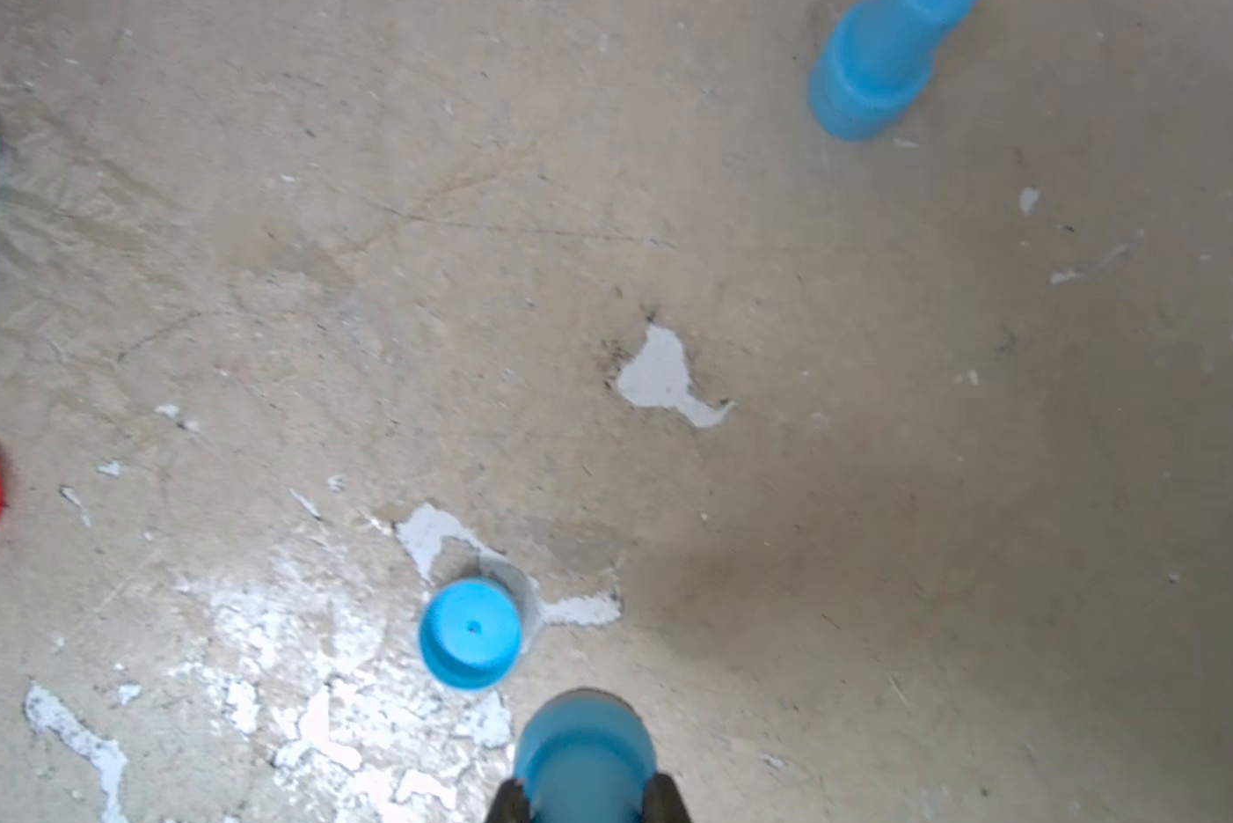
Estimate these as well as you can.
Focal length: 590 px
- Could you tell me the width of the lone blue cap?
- 0.027 metres, roughly.
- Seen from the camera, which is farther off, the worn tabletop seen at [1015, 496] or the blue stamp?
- I think the worn tabletop.
